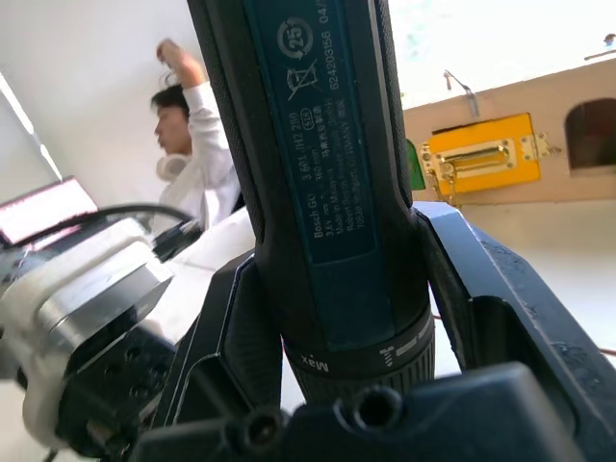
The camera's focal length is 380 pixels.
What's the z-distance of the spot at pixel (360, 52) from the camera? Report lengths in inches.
2.4 in.
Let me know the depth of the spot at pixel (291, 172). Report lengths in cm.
6.5 cm.
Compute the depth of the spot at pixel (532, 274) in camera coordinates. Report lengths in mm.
62 mm.
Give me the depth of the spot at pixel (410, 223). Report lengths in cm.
7.5 cm.
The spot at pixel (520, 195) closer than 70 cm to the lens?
Yep.
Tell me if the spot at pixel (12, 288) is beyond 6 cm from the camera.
Yep.
